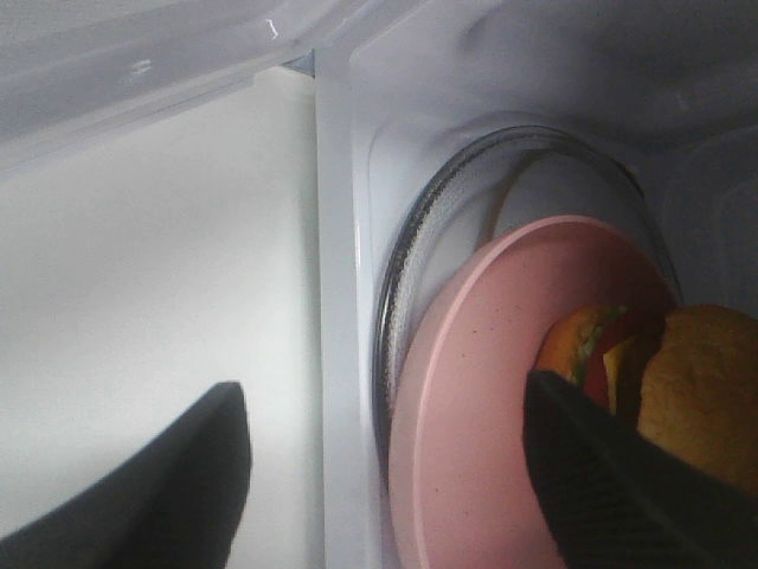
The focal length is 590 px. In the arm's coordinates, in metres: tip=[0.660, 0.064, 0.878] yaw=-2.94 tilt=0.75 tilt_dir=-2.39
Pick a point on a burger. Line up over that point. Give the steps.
Burger: at (699, 391)
Spot straight below the gripper: (148, 345)
Offset right in the picture ≈ 0.153 m
Offset up in the picture ≈ -0.015 m
Picture right, in the arm's axes = (cos(yaw), sin(yaw)) = (cos(-2.94), sin(-2.94)) = (-0.980, -0.200)
Picture up, in the arm's axes = (-sin(yaw), cos(yaw)) = (0.200, -0.980)
Move = offset right * picture right + offset up * picture up = 0.153 * (-0.980, -0.200) + (-0.015) * (0.200, -0.980) = (-0.153, -0.016) m
Target = tip + move = (0.660, 0.064) + (-0.153, -0.016) = (0.507, 0.048) m
Distance to move = sqrt((-0.153)^2 + (-0.016)^2) = 0.154 m
Lined up already (within 0.02 m)? 0.154 >= 0.02, so no
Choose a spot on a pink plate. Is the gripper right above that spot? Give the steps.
Pink plate: at (473, 403)
Spot straight below the gripper: (148, 345)
Offset right in the picture ≈ 0.119 m
Offset up in the picture ≈ -0.029 m
Picture right, in the arm's axes = (cos(yaw), sin(yaw)) = (cos(-2.94), sin(-2.94)) = (-0.980, -0.200)
Picture up, in the arm's axes = (-sin(yaw), cos(yaw)) = (0.200, -0.980)
Move = offset right * picture right + offset up * picture up = 0.119 * (-0.980, -0.200) + (-0.029) * (0.200, -0.980) = (-0.122, 0.005) m
Target = tip + move = (0.660, 0.064) + (-0.122, 0.005) = (0.538, 0.069) m
Distance to move = sqrt((-0.122)^2 + 0.005^2) = 0.122 m
Lined up (within 0.02 m)? 0.122 >= 0.02, so no
